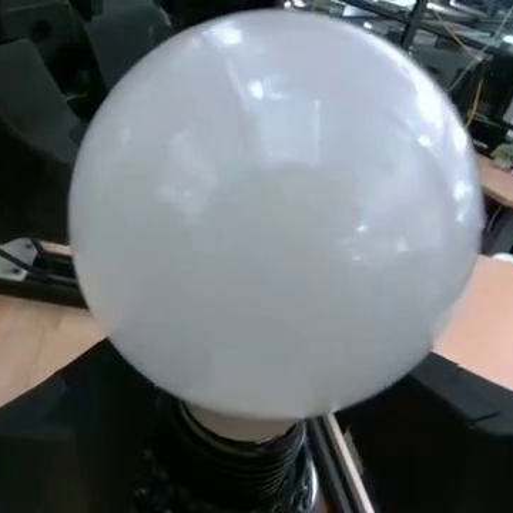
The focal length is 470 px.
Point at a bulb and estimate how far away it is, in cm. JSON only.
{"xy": [280, 214], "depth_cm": 6.0}
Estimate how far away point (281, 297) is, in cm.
6.1
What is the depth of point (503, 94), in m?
4.362
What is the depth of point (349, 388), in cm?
6.8
